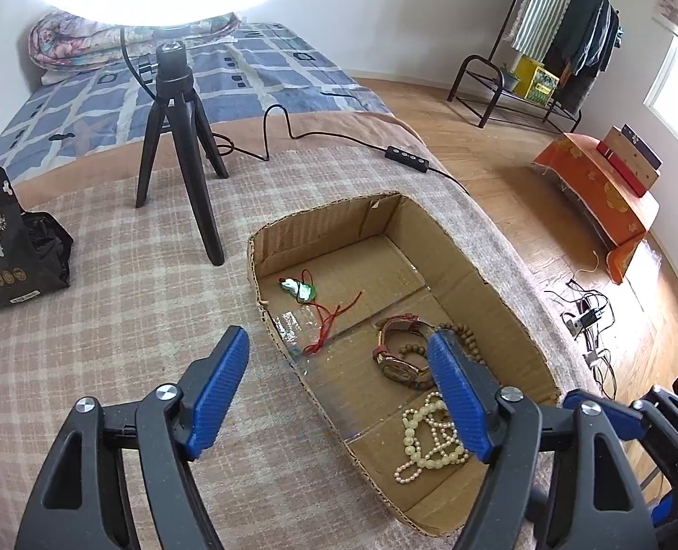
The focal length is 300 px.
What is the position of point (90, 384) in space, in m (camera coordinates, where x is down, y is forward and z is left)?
(0.098, 0.178, 0.207)

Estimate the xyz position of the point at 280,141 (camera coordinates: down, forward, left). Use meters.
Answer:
(-0.193, 0.403, 0.085)

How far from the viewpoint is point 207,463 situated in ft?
0.579

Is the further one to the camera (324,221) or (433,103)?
(433,103)

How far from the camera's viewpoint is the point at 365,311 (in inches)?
10.59

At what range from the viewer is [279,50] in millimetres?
748

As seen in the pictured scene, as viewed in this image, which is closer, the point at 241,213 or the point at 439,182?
the point at 241,213

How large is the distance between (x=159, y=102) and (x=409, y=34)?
70.73 inches

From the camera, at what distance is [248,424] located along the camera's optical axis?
0.661 ft

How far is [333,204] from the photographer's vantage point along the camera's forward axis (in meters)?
0.254

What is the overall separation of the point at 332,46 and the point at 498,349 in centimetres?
165.3

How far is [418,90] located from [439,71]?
0.295m

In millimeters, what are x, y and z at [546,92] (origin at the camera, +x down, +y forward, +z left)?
(-1247, 1466, -1480)

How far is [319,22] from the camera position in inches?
44.34

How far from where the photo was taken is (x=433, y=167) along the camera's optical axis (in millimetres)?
445

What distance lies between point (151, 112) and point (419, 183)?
0.351 meters

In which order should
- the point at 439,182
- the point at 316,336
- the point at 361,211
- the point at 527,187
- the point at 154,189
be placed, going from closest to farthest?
the point at 316,336, the point at 361,211, the point at 154,189, the point at 439,182, the point at 527,187

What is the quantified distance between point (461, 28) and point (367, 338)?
2.100 meters

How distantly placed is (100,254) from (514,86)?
2161mm

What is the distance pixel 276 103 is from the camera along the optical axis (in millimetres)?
501

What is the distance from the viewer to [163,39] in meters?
0.602

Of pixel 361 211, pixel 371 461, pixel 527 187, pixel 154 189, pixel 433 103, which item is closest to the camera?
pixel 371 461

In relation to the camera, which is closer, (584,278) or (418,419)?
(418,419)
